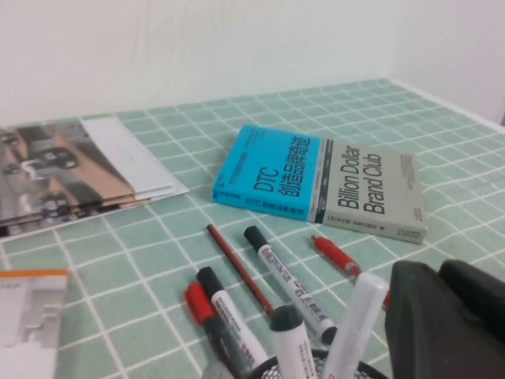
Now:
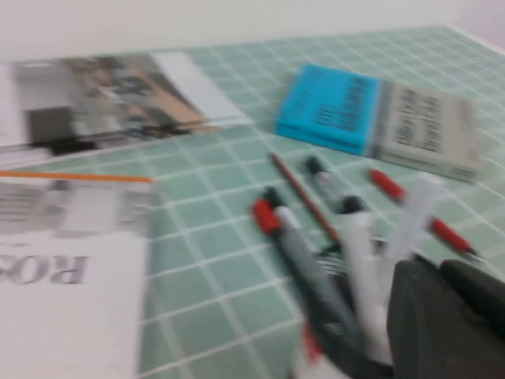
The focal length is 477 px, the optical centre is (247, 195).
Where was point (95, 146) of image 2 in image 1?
[7, 232]
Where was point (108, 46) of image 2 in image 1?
[33, 115]
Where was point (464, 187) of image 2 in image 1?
[413, 250]
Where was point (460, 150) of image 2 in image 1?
[406, 210]
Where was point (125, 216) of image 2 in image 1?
[32, 322]
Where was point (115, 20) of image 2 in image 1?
[40, 88]
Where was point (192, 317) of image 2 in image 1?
out of view
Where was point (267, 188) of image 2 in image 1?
[203, 268]
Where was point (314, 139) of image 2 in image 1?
[255, 206]
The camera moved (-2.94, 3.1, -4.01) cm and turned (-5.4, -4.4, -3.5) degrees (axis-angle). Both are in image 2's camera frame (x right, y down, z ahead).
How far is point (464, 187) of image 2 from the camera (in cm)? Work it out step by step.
In image 1: (413, 250)
Lens distortion: small
Corrected for the turn = (413, 250) rotated by (5.4, 4.4, 3.5) degrees = (451, 217)
Shift in y = 217 - 187 = 30 px
Pixels from centre = 217 - 195 = 22 px
Depth = (focal length * move down - pixels from centre * move ahead) / shift = (477 * 3.1 - 22 * (-4.01)) / 30 = (1478.7 - (-88.22)) / 30 = 1566.92 / 30 = 52.2 cm
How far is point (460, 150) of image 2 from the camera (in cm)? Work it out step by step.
In image 1: (406, 210)
Lens distortion: small
Corrected for the turn = (406, 210) rotated by (5.4, 4.4, 3.5) degrees = (448, 176)
Shift in y = 176 - 150 = 26 px
Pixels from centre = 176 - 195 = -19 px
Depth = (focal length * move down - pixels from centre * move ahead) / shift = (477 * 3.1 - (-19) * (-4.01)) / 26 = (1478.7 - 76.19) / 26 = 1402.51 / 26 = 53.9 cm
